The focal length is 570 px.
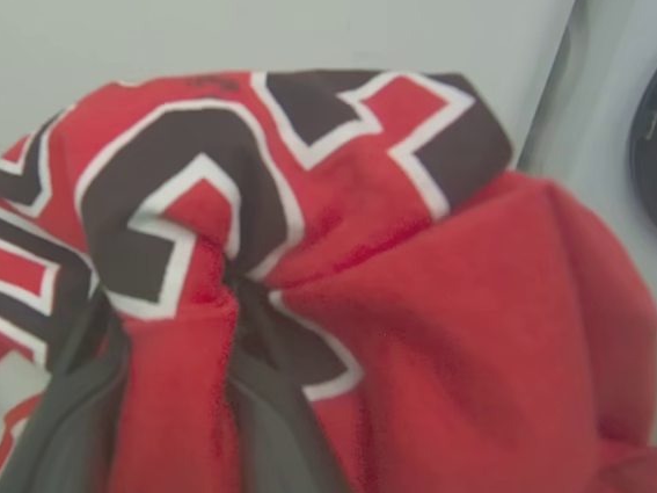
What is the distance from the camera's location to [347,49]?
2.354 ft

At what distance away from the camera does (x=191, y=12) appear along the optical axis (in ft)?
1.793

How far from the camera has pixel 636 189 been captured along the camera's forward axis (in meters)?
0.975

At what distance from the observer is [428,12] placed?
31.26 inches

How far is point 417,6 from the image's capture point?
2.543 feet

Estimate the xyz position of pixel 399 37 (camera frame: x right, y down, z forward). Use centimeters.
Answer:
(8.9, -27.4, 77.6)

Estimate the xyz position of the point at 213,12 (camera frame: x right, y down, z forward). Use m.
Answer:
(-0.116, -0.240, 0.564)

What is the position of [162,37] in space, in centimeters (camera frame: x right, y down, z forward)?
(-16.1, -20.7, 53.4)

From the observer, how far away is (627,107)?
894 millimetres

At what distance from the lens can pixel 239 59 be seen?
1.981 feet

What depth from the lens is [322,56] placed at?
69.2 centimetres

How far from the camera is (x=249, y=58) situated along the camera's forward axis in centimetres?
61.3
